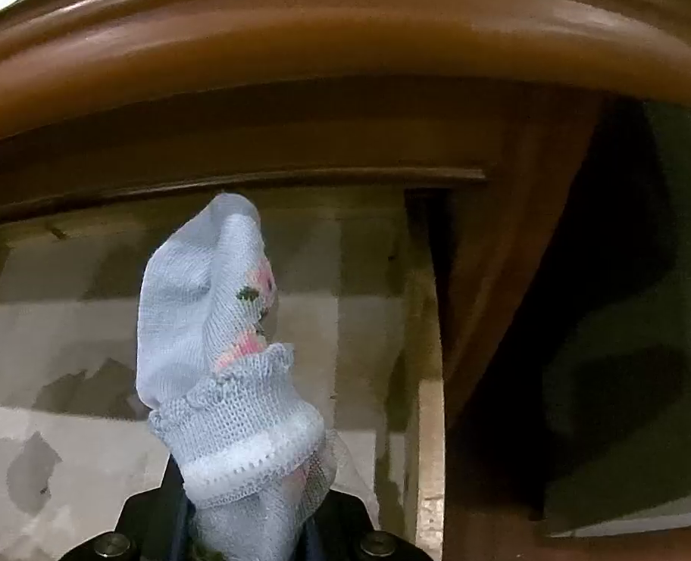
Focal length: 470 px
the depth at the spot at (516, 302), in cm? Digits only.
19.9
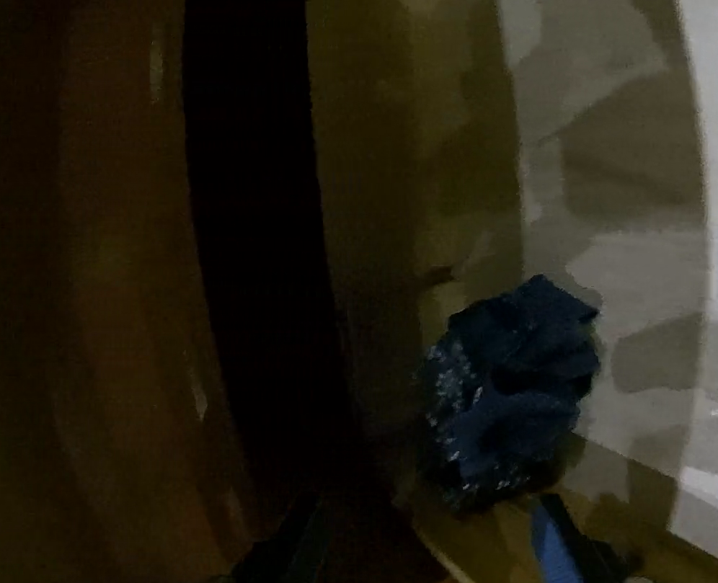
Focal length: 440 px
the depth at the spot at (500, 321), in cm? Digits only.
12.1
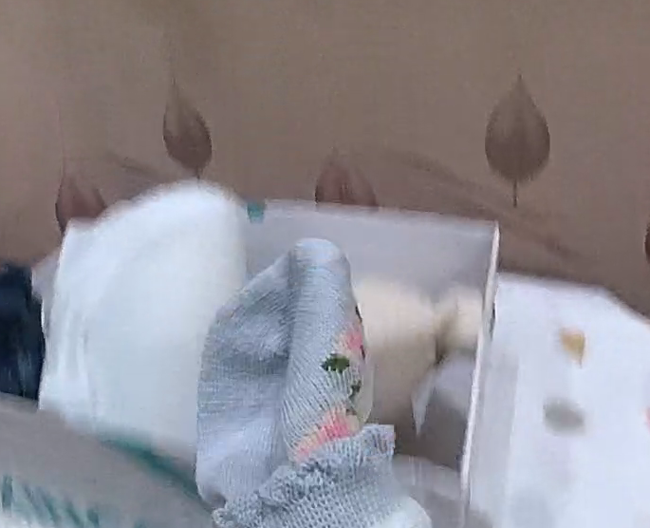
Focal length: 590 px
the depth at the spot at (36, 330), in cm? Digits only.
29.3
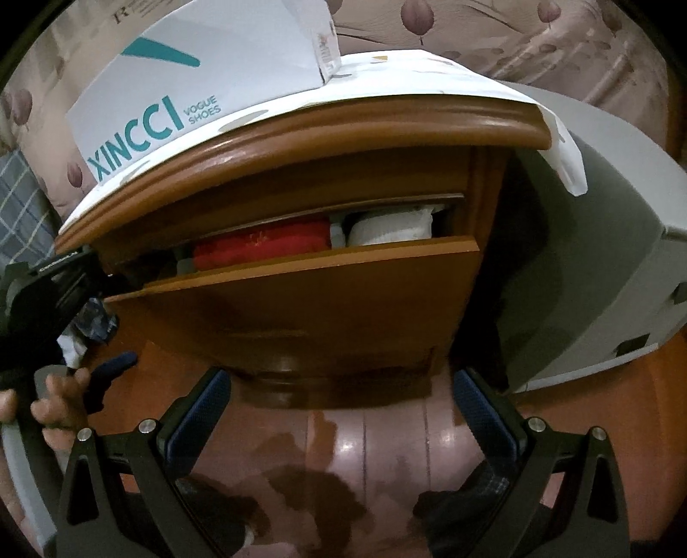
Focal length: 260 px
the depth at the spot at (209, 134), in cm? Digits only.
12.1
